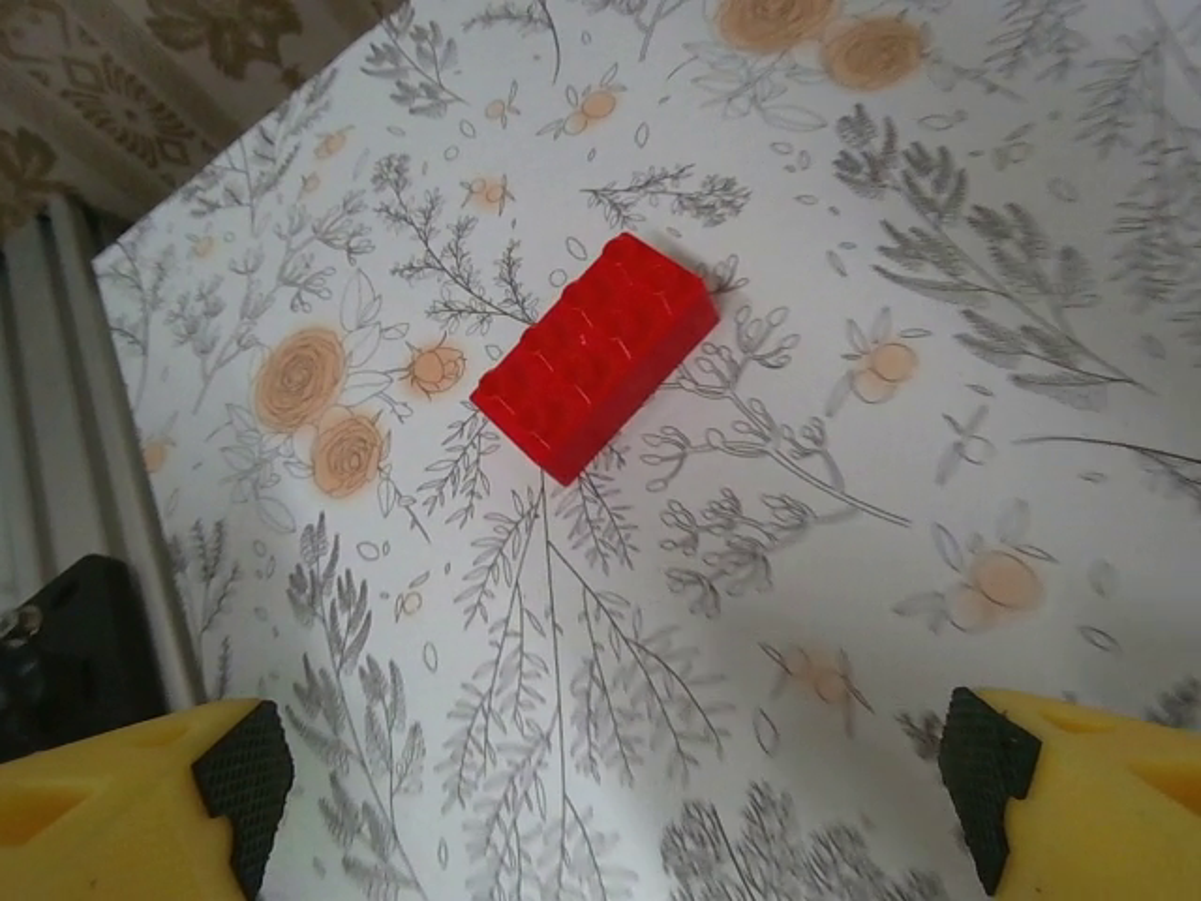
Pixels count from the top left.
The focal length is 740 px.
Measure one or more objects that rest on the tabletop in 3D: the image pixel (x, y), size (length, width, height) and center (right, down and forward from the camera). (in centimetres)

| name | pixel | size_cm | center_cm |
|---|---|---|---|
| red toy brick | [618, 331] | [6.2, 3.2, 2.2] | [0.0, -2.4, 19.9] |

